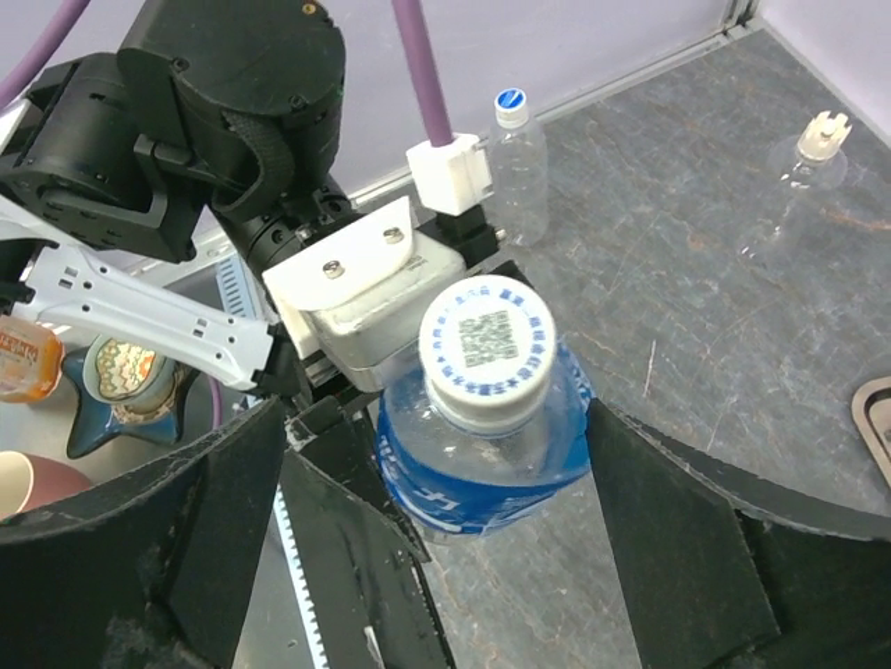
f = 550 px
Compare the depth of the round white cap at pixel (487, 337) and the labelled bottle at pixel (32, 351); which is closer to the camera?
round white cap
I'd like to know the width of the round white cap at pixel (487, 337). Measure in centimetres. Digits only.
2.8
